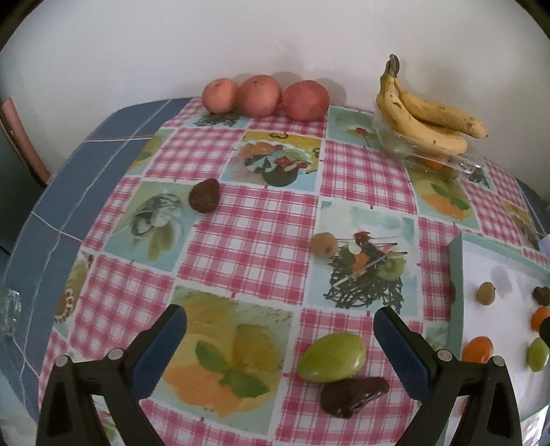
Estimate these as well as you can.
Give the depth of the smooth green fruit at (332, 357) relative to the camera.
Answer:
131 millimetres
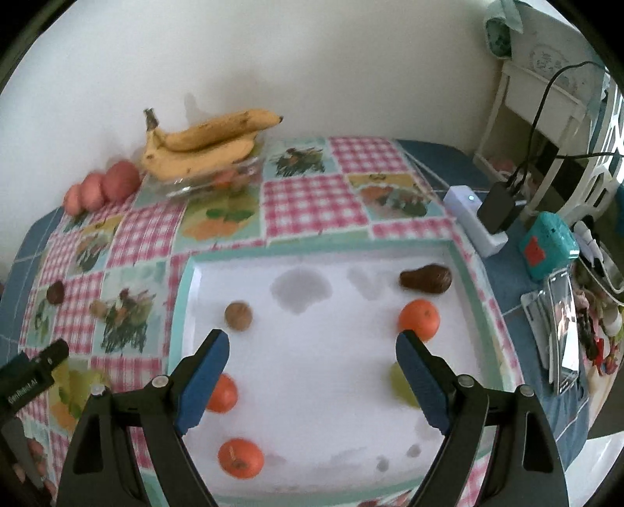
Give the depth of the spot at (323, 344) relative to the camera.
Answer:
205 millimetres
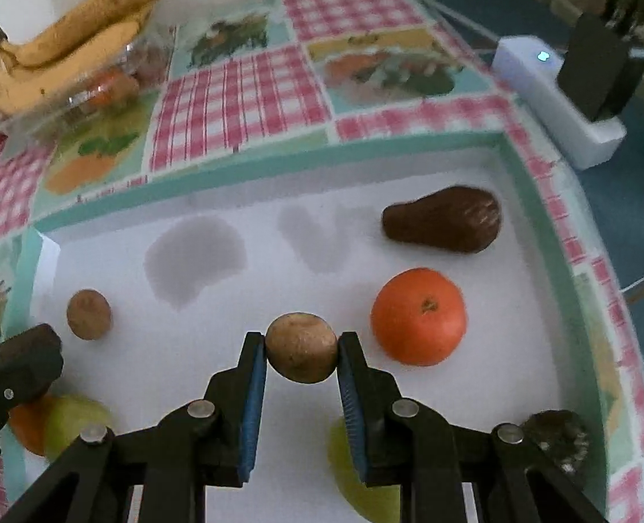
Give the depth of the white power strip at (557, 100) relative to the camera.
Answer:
177 millimetres
